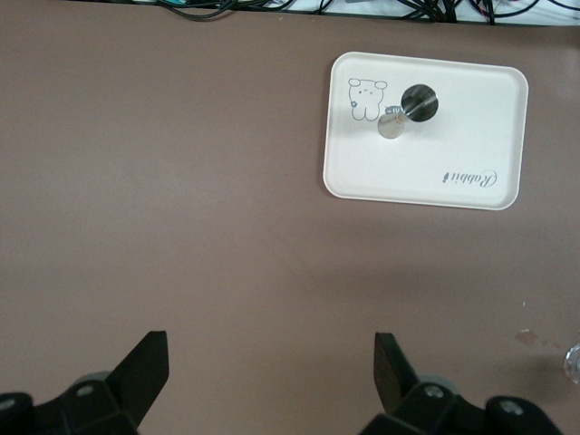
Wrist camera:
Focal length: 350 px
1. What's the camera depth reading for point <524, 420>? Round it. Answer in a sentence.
The picture puts point <524, 420> at a depth of 9 cm.
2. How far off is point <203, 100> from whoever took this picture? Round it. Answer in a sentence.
In this image, the depth of point <203, 100> is roughly 53 cm.
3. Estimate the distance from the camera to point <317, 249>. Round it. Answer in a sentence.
Point <317, 249> has a depth from the camera of 55 cm.
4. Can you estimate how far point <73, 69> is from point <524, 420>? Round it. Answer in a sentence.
The distance separating point <524, 420> and point <73, 69> is roughly 65 cm.
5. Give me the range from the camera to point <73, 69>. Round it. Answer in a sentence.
Point <73, 69> has a depth from the camera of 52 cm.
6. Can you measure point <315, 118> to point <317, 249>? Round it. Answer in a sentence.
Point <315, 118> and point <317, 249> are 20 cm apart.
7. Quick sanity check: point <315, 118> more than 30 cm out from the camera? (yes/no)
yes
